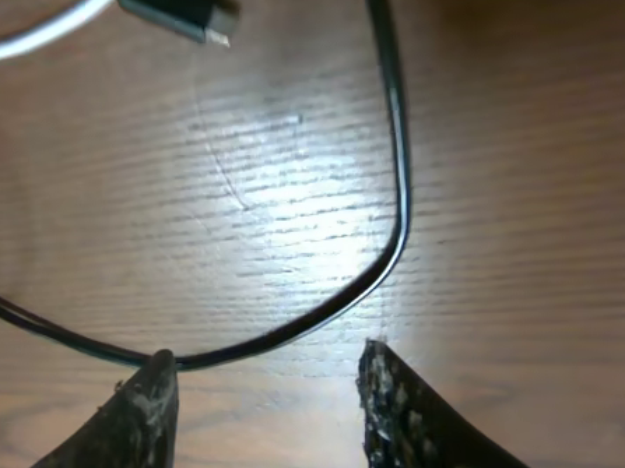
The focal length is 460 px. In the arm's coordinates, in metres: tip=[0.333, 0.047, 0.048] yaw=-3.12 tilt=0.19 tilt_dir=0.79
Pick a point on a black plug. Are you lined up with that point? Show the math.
Black plug: at (185, 4)
Where the gripper would land: (287, 234)
Gap right in the image ≈ -0.027 m
Gap up in the image ≈ 0.068 m
Image right, in the arm's axes = (cos(yaw), sin(yaw)) = (cos(-3.12), sin(-3.12)) = (-1.000, -0.022)
Image up, in the arm's axes = (-sin(yaw), cos(yaw)) = (0.022, -1.000)
Move = gap right × image right + gap up × image up = -0.027 × (-1.000, -0.022) + 0.068 × (0.022, -1.000) = (0.028, -0.067) m
New position = tip + move = (0.333, 0.047) + (0.028, -0.067) = (0.361, -0.020) m
Length of the move = √(0.028² + (-0.067)²) = 0.073 m
Lined up (within 0.02 m)? 0.073 ≥ 0.02, so no
